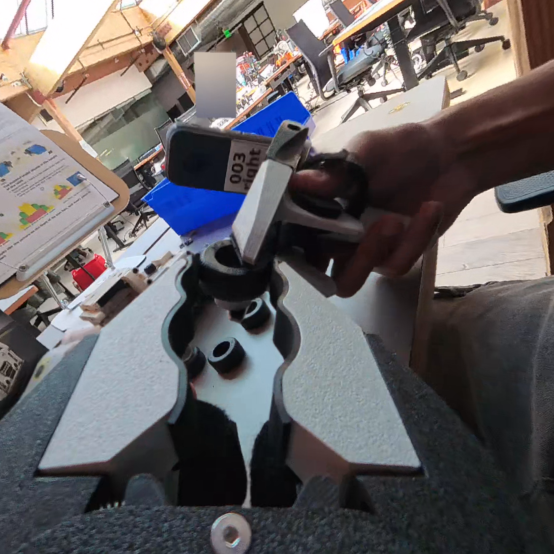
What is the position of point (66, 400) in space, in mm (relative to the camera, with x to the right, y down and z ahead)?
(-47, 27, 68)

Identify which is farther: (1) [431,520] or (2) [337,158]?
(2) [337,158]

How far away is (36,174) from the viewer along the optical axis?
610 millimetres

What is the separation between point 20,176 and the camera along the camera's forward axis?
0.596m

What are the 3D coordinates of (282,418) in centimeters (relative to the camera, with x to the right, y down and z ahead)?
(0.1, 3.0, 7.1)

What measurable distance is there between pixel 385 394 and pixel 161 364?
0.054 m

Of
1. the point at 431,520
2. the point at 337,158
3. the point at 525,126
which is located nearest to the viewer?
the point at 431,520

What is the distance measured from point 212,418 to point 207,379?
0.057 meters

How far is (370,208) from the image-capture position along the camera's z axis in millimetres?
227

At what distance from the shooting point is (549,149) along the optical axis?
252mm

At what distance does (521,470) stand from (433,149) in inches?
9.72

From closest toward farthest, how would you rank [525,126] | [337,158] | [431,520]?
[431,520] < [337,158] < [525,126]

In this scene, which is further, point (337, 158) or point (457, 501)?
point (337, 158)

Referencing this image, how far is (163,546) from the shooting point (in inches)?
1.74

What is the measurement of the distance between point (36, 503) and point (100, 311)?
284 mm

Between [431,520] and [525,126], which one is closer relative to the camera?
[431,520]

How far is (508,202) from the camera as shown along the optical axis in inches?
14.03

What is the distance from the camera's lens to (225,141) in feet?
0.834

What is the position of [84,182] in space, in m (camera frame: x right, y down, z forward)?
(-0.381, -0.185, 0.642)

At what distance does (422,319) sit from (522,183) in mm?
215

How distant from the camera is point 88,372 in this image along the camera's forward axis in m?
0.076

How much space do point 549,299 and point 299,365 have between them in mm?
377

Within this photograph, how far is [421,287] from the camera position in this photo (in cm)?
24.5
